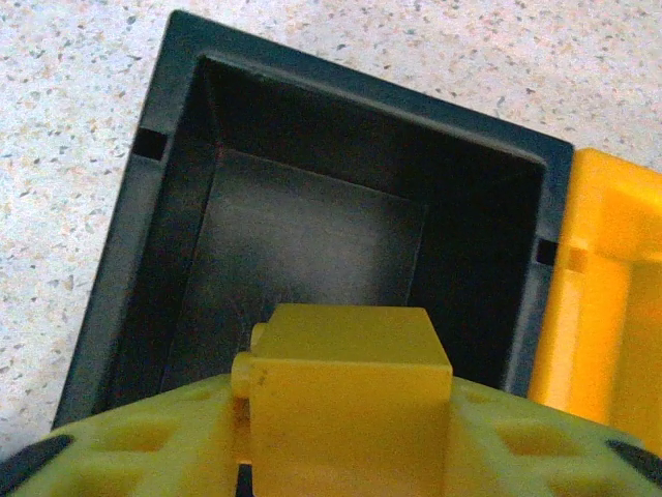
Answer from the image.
### Laying a cloth over one half of the frame, left or right, which half leaves the part of the black bin at x=176, y=207 uncovered?
Right

### For a grab at the centre of this view, which way should the robot correct to get the black bin at x=176, y=207, right or left?
Left

